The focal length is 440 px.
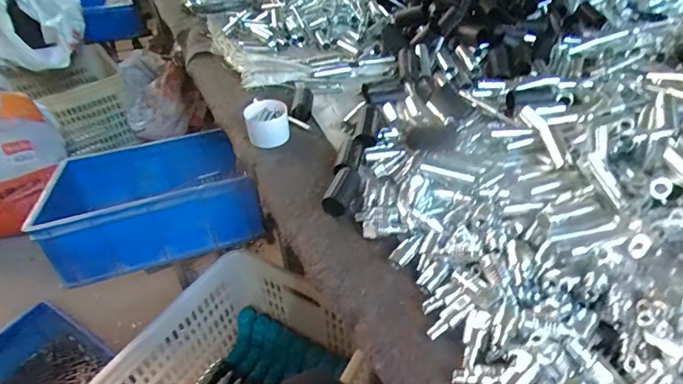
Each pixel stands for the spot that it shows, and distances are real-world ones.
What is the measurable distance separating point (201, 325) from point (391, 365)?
0.589 m

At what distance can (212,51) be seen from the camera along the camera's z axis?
914mm

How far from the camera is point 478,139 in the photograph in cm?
63.6

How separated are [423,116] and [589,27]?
0.503 meters

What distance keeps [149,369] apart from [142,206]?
0.301 m

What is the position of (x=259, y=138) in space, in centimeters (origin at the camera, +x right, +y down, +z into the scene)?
(-12.7, -8.3, 68.1)

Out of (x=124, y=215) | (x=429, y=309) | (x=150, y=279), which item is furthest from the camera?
(x=150, y=279)

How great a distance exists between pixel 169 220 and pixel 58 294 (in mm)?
611

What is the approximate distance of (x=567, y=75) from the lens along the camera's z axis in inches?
30.99

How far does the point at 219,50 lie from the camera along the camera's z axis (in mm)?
898

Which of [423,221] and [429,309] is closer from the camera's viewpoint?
[429,309]

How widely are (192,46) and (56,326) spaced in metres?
0.728

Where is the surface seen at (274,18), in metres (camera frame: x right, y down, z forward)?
(-0.149, -0.384, 0.979)

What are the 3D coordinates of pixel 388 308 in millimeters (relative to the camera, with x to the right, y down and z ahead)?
(49, 122, 464)

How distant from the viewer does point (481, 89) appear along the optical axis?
2.509ft

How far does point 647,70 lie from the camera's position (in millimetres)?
730

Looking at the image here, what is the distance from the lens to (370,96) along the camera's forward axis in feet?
2.460

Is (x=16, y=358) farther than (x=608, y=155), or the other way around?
(x=16, y=358)

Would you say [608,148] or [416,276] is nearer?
[416,276]

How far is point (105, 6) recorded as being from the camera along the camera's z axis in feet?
5.585

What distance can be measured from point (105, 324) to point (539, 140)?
1192mm

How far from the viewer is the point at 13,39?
1.435 m

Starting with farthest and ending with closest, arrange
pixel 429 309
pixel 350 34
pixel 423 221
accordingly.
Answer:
pixel 350 34 > pixel 423 221 > pixel 429 309
